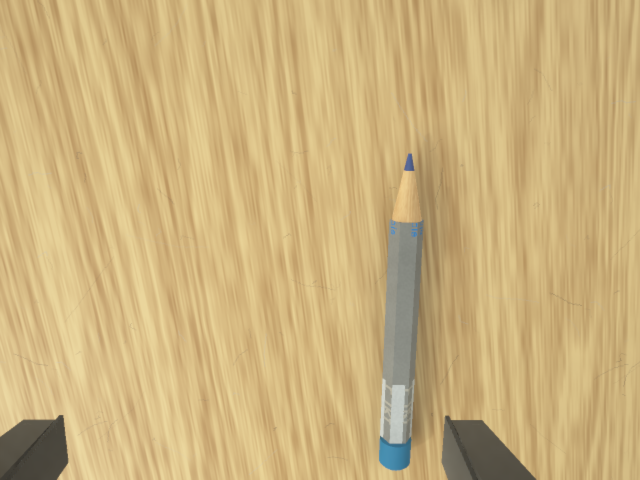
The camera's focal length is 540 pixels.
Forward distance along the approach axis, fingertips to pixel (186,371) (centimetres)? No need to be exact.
9 cm

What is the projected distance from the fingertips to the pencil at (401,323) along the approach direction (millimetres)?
74 mm

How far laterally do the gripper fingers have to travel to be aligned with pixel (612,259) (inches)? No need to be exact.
4 in to the right

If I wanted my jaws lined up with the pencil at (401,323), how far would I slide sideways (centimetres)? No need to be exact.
4 cm to the right

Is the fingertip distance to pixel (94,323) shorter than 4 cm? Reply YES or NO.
NO

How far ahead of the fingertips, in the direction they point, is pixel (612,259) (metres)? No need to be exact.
0.08 m

